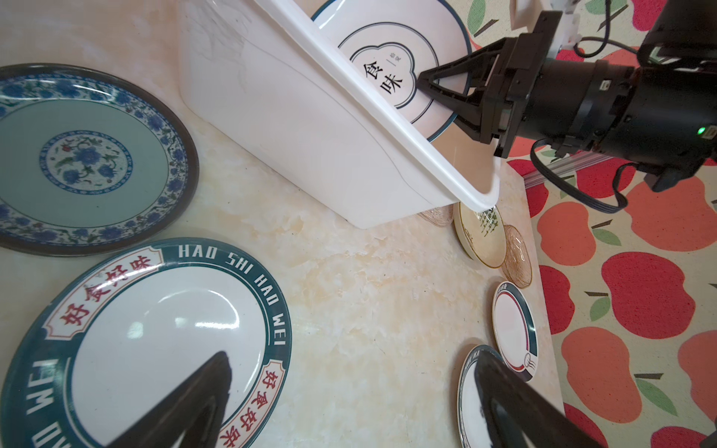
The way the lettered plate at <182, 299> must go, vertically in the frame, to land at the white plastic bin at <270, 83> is up.
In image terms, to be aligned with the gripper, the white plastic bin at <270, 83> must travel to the right.
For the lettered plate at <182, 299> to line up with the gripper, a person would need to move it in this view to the right.
